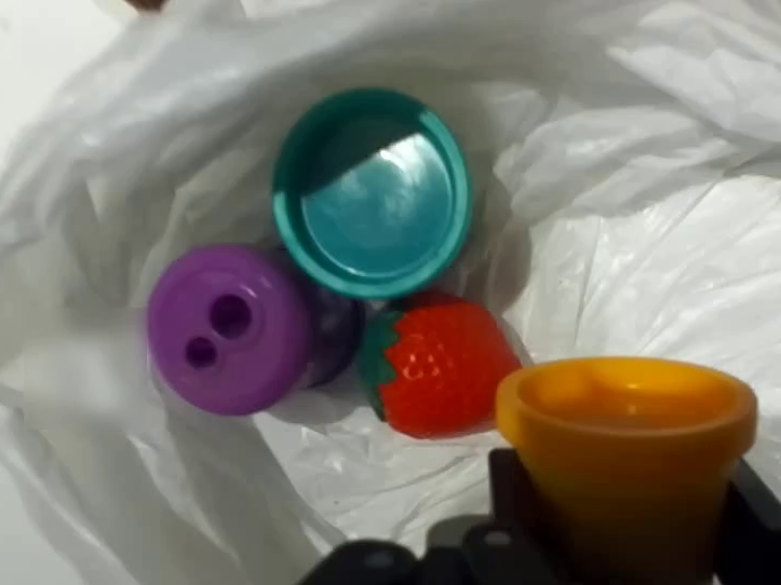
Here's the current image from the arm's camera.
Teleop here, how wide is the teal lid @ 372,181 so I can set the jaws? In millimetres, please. 49
